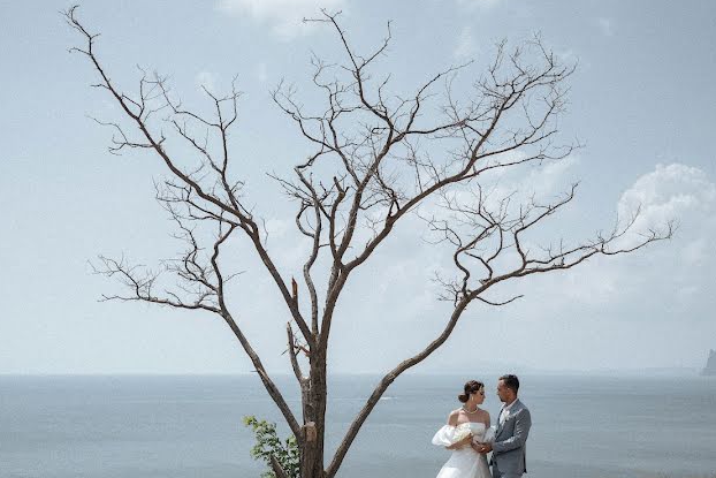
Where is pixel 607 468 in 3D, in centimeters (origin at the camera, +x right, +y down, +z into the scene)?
(1879, 1729, 5088)

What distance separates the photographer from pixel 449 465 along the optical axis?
9137 millimetres

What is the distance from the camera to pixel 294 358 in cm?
933

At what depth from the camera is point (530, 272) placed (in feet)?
32.0

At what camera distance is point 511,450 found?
339 inches

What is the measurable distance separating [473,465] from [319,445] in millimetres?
2050

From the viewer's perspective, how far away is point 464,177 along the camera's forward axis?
9.84m

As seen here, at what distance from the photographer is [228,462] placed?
2348 inches

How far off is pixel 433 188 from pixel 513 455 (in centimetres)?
375

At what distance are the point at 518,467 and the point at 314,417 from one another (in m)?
2.67

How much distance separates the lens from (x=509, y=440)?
27.8ft

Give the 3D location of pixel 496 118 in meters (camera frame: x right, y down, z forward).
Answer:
(2.00, -1.73, 10.02)

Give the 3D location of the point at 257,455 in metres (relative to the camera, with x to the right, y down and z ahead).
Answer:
(-1.44, 3.09, 9.66)

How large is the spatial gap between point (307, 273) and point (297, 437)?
7.47 feet

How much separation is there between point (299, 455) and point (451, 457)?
81.0 inches

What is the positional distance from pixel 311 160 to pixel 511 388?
423 centimetres

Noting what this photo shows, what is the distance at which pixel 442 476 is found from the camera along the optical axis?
904 cm

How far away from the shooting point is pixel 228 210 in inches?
376
